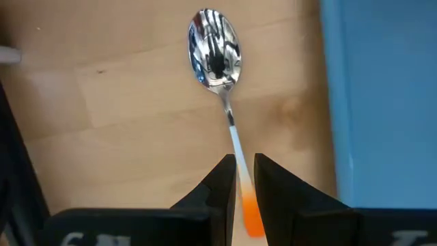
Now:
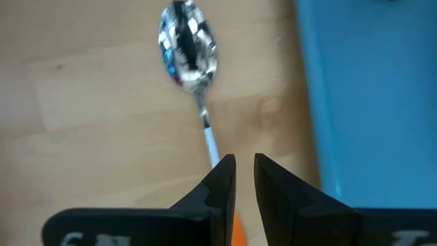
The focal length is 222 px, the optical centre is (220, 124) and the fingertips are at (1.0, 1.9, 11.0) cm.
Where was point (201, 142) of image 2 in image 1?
[226, 138]
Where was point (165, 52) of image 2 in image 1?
[195, 61]
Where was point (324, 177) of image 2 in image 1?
[339, 172]
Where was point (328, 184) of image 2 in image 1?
[343, 179]
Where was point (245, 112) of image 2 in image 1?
[267, 110]
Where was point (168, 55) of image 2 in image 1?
[197, 64]
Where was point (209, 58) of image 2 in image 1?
[234, 67]
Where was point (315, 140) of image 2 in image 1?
[333, 138]
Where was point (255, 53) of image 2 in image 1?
[278, 53]
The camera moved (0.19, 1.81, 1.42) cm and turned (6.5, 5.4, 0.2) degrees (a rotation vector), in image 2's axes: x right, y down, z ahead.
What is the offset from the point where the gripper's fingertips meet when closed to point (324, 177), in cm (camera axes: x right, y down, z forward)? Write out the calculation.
Same point in image 1: (339, 172)
Lens distortion: small
Without the rotation = (339, 172) rotated by (-6.5, -5.4, -0.2) degrees = (317, 196)
Parallax in y = 196 − 177 = 19 px
Pixels from centre = 196 − 124 = 72 px
Depth = (focal length × move down − pixels from centre × move ahead) ÷ parallax = (222 × 1.81 − 72 × 1.42) ÷ 19 = (401.82 − 102.24) ÷ 19 = 299.58 ÷ 19 = 15.8 cm
Right of the camera = (x − centre x) × depth ÷ focal length = (324 − 220) × 15.8 ÷ 222 = 7.4 cm
Down from the camera = (y − centre y) × depth ÷ focal length = (177 − 124) × 15.8 ÷ 222 = 3.8 cm
From the fingertips = (right, down, depth) − fingertips = (7.4, 3.8, 15.8) − (1.0, 1.9, 11.0) = (6.4, 1.9, 4.8) cm
Between the fingers? no
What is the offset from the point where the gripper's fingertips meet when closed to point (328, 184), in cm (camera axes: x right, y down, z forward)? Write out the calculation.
Same point in image 1: (343, 179)
Lens distortion: small
Without the rotation = (343, 179) rotated by (-6.5, -5.4, -0.2) degrees = (321, 203)
Parallax in y = 203 − 184 = 19 px
Pixels from centre = 203 − 124 = 79 px
Depth = (focal length × move down − pixels from centre × move ahead) ÷ parallax = (222 × 1.81 − 79 × 1.42) ÷ 19 = (401.82 − 112.18) ÷ 19 = 289.64 ÷ 19 = 15.2 cm
Right of the camera = (x − centre x) × depth ÷ focal length = (328 − 220) × 15.2 ÷ 222 = 7.4 cm
Down from the camera = (y − centre y) × depth ÷ focal length = (184 − 124) × 15.2 ÷ 222 = 4.1 cm
From the fingertips = (right, down, depth) − fingertips = (7.4, 4.1, 15.2) − (1.0, 1.9, 11.0) = (6.4, 2.2, 4.2) cm
Between the fingers? no
